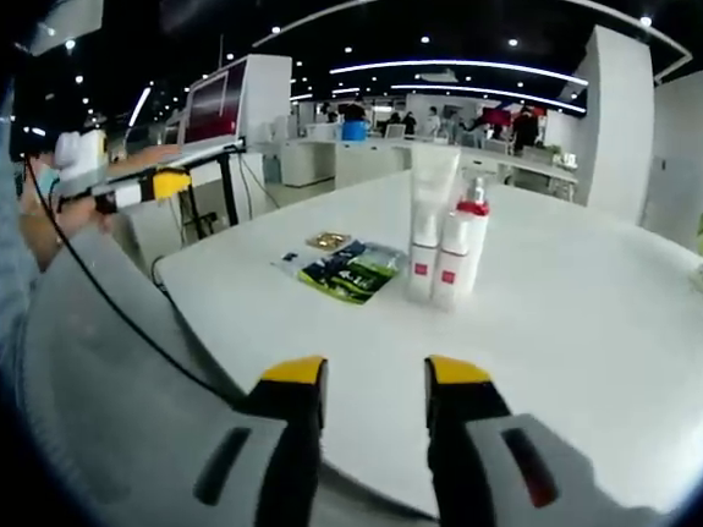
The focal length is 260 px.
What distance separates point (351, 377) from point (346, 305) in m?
0.11

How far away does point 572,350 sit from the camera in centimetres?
20.9

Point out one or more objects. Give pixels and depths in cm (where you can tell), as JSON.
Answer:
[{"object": "red cap", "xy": [479, 208], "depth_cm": 24.5}, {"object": "tall white tube", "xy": [427, 221], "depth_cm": 25.8}, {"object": "small gold packet", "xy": [329, 241], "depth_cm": 47.9}, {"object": "white table", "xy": [603, 325]}]

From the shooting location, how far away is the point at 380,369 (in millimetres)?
233

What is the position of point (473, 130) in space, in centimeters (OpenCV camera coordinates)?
(202.9, -222.4, 351.7)

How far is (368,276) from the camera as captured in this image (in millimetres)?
370

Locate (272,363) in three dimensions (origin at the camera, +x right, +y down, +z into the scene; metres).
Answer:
(-0.081, 0.102, 0.238)

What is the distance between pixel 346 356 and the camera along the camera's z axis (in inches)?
9.80

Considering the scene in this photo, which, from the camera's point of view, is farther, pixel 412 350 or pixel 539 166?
pixel 539 166

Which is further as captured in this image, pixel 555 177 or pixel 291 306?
pixel 555 177

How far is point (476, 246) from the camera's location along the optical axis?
261mm

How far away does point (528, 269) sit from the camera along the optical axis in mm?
367

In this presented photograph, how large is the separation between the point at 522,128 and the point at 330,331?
4.23 metres

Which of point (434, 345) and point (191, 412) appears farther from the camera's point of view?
point (434, 345)

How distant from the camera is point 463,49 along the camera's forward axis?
2827 mm

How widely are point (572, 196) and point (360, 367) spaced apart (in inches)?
111.23

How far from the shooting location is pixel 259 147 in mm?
3877

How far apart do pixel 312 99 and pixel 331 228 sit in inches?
214.21
